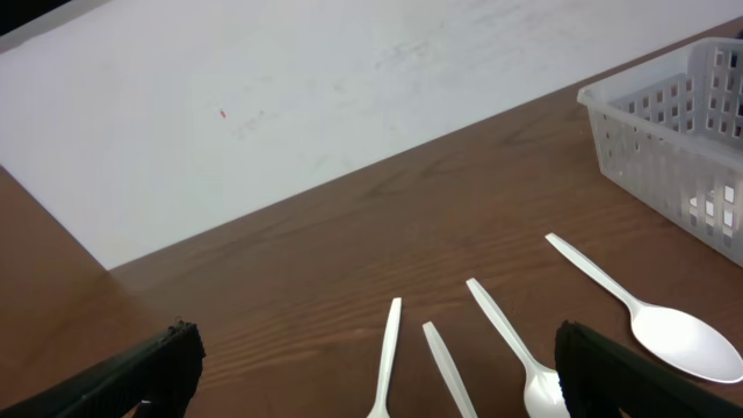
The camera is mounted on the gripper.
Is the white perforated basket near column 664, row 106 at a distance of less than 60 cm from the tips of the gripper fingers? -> Yes
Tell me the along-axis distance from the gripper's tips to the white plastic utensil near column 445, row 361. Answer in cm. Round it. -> 13 cm
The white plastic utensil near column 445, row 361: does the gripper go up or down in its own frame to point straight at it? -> Down
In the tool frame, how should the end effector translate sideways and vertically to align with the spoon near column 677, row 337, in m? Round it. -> Right by 0.18 m, then down by 0.09 m
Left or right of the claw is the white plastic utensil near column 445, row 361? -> Right
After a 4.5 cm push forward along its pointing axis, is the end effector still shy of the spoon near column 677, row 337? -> Yes
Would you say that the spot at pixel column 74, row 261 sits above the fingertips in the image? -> Yes
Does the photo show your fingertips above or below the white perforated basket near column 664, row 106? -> Below
